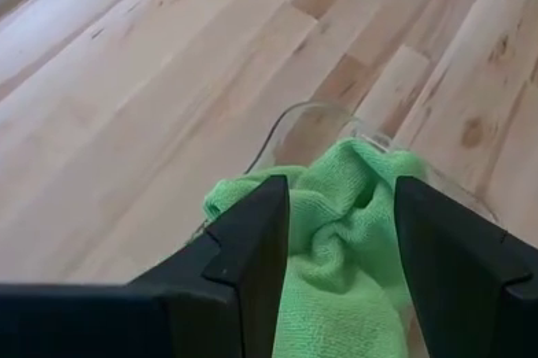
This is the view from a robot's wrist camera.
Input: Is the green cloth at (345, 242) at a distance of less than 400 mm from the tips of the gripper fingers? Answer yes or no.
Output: yes
